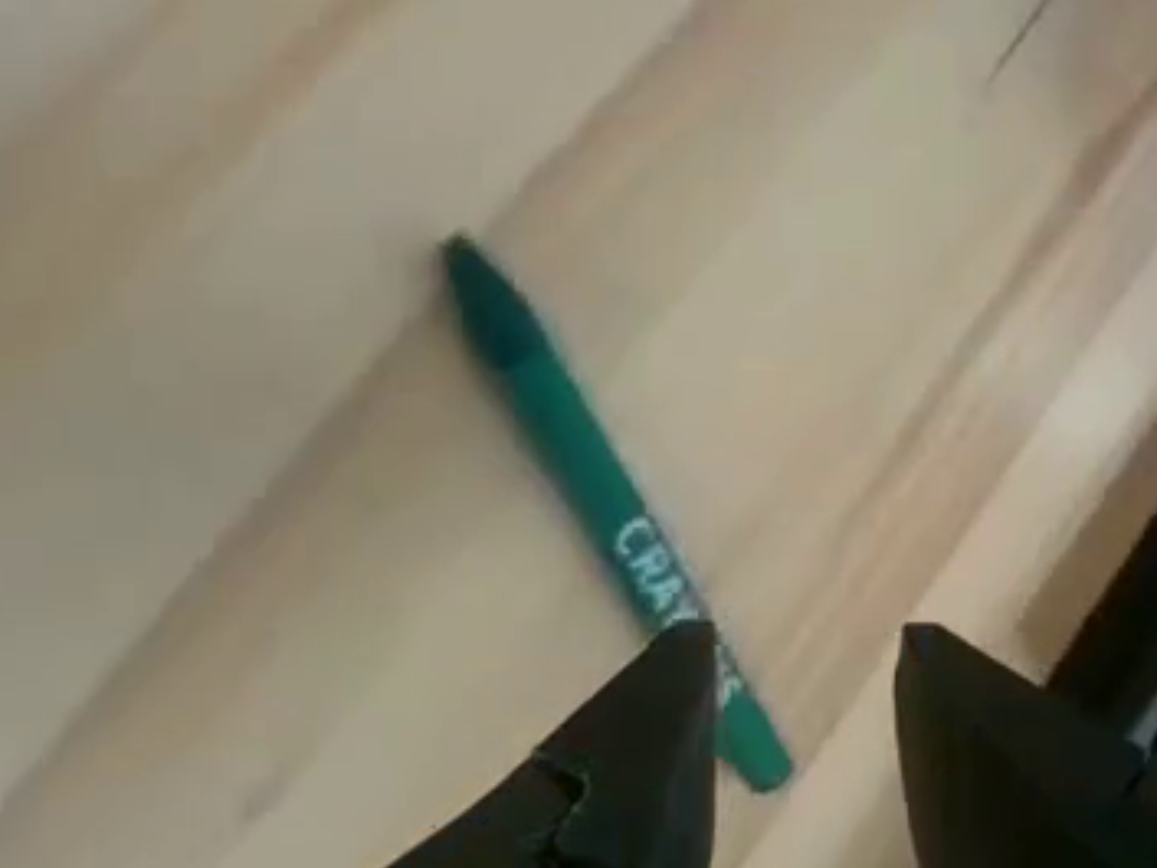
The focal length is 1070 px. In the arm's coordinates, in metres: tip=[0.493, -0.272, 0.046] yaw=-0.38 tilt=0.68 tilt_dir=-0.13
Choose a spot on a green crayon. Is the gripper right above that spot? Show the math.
Green crayon: pixel (611, 555)
Going straight down, the gripper lands at: (638, 586)
Gap right in the image: about -0.004 m
Gap up in the image: about 0.004 m
Image right, in the arm's axes = (cos(yaw), sin(yaw)) = (cos(-0.38), sin(-0.38)) = (0.929, -0.371)
Image up, in the arm's axes = (-sin(yaw), cos(yaw)) = (0.371, 0.929)
Move = gap right * image right + gap up * image up = -0.004 * (0.929, -0.371) + 0.004 * (0.371, 0.929) = (-0.002, 0.005) m
Goal = tip + move = (0.493, -0.272) + (-0.002, 0.005) = (0.491, -0.267) m
Distance to move = sqrt((-0.002)^2 + 0.005^2) = 0.005 m
Lined up (within 0.02 m)? 0.005 < 0.02, so yes
